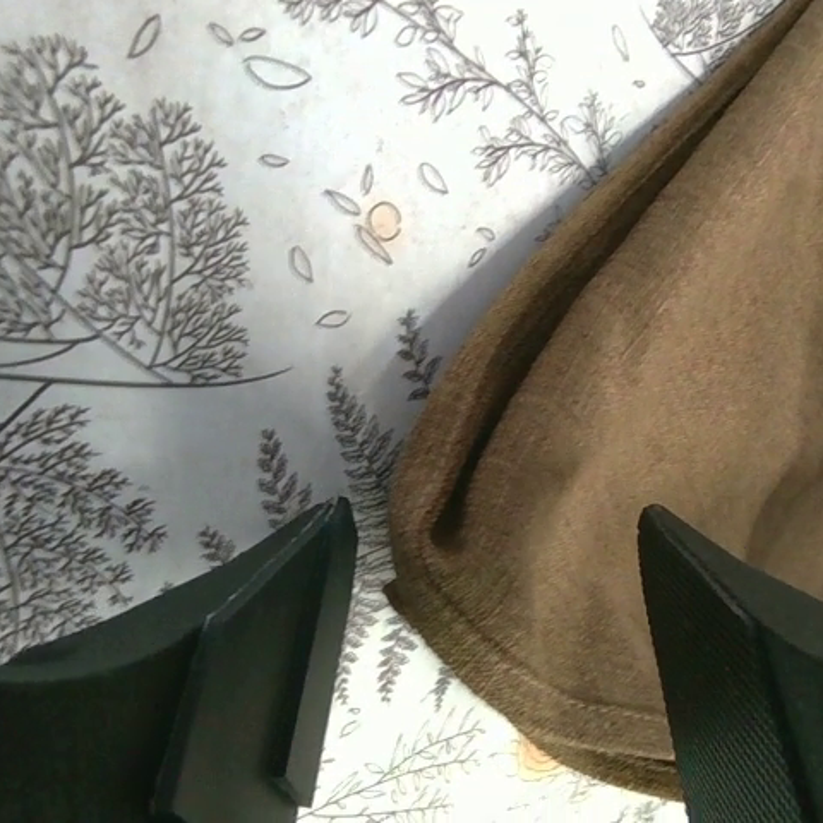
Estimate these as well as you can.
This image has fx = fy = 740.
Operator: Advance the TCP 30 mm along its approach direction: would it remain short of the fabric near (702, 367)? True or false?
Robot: True.
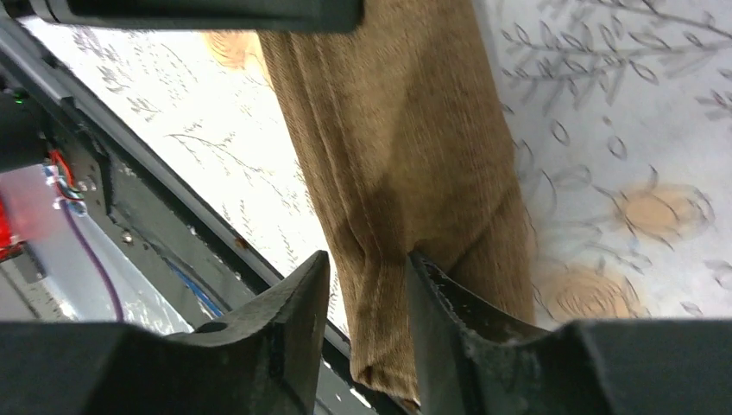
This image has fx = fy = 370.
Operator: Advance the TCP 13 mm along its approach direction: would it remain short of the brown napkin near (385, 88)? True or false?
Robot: True.
